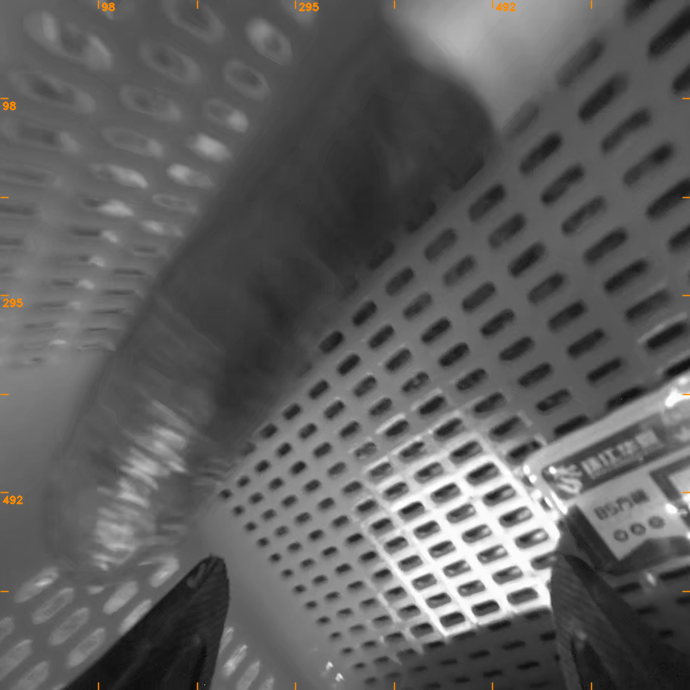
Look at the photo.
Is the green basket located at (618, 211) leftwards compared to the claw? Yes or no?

no

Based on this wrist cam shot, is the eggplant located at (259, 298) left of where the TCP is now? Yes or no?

yes

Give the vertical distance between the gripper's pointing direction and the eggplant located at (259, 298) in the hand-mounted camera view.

up 2.5 in

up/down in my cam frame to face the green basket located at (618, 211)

up

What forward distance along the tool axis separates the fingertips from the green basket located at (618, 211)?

approximately 0.4 in

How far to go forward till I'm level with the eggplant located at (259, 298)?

approximately 0.2 in

